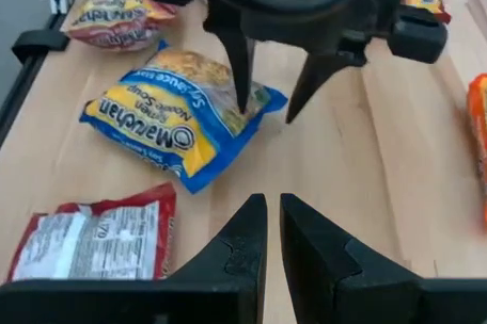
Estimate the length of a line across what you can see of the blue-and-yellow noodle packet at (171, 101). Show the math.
Actual size ≈ 11.8 cm
Edges: (128, 73), (243, 147)
Size in pixels = sqrt((243 - 128)^2 + (147 - 73)^2) = 137 px
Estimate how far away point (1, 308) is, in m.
0.035
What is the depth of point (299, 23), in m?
0.159
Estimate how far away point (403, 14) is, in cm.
19.6
